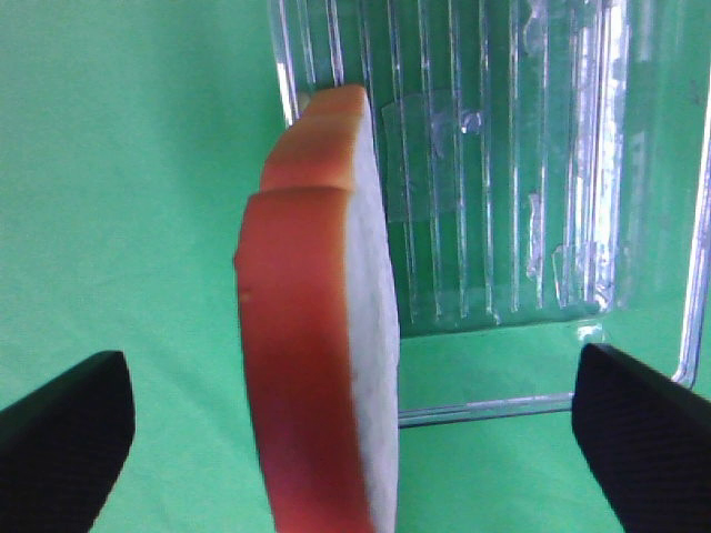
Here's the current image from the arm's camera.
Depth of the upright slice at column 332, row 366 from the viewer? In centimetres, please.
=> I'd say 9.4cm.
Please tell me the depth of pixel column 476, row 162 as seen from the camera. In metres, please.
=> Approximately 0.219m.
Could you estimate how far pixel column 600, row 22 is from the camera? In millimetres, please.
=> 203mm from the camera.
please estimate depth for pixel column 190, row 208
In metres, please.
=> Roughly 0.221m.
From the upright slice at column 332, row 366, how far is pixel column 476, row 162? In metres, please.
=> Roughly 0.146m in a straight line.
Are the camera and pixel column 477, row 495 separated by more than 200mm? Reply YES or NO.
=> YES
